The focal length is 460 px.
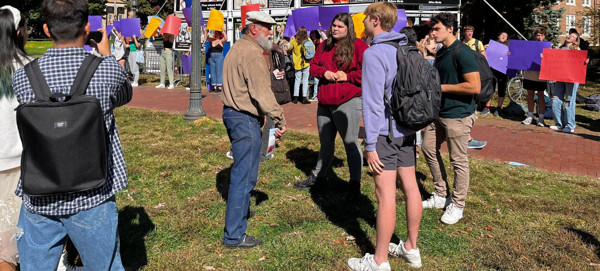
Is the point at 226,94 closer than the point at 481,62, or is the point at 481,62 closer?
the point at 226,94

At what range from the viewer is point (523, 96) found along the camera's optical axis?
39.6 feet

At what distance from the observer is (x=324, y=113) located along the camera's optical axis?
189 inches

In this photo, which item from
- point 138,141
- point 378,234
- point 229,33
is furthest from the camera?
point 229,33

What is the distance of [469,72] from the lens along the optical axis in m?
4.02

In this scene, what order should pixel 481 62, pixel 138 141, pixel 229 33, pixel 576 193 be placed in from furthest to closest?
pixel 229 33, pixel 138 141, pixel 576 193, pixel 481 62

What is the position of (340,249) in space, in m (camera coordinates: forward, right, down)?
(3.77, 0.34, 0.93)

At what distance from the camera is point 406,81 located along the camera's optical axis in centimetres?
301

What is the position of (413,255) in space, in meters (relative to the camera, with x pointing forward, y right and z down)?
(3.46, 0.86, 0.90)

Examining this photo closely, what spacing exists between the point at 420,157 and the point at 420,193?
1.51 metres

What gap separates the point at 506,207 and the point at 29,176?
14.4 feet

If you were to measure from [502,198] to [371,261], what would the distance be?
2443 mm

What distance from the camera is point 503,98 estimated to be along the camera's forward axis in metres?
10.9

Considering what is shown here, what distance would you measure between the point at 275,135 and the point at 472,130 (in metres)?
6.28

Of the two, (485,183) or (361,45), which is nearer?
(361,45)

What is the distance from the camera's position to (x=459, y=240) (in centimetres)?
395

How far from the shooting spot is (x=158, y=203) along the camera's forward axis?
4668 millimetres

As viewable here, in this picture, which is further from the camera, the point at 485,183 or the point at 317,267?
the point at 485,183

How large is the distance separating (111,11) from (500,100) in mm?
20542

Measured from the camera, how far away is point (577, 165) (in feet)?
21.8

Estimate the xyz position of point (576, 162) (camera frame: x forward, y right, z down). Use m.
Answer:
(6.76, 4.07, 0.40)

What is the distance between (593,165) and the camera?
6.66 metres

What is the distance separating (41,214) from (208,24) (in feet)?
36.7
